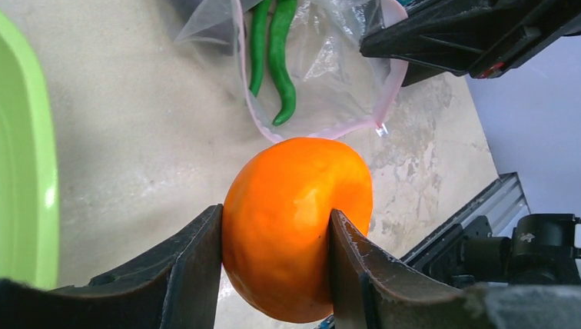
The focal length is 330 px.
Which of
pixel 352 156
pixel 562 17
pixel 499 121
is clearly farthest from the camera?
pixel 499 121

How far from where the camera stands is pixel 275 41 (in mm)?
337

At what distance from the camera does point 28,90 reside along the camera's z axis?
0.536 ft

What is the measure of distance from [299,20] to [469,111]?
16.05 inches

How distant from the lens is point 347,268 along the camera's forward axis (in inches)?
3.51

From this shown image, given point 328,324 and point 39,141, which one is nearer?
point 39,141

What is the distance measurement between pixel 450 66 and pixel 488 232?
0.430 meters

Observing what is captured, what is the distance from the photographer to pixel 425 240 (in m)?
0.463

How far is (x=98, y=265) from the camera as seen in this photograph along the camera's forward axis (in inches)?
9.23

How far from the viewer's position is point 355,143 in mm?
416

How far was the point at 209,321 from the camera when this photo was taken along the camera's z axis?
11.0 cm

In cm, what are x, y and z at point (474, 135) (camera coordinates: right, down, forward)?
(34.7, -5.4, 61.6)

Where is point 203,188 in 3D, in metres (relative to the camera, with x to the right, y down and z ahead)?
(-0.076, 0.021, 0.290)

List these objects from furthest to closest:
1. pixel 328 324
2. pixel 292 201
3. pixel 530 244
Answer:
1. pixel 530 244
2. pixel 328 324
3. pixel 292 201

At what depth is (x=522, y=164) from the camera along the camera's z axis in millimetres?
667

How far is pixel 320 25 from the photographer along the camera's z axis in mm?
411

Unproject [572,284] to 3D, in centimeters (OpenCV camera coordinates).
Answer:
(30.7, 13.0, 35.6)

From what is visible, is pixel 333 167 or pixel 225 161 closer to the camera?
pixel 333 167

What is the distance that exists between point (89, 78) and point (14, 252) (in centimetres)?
13.1

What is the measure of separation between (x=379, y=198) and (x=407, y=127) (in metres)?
0.134

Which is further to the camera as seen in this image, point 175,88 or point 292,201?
point 175,88

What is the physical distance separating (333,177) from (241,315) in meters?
0.207

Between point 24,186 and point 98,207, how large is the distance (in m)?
0.056
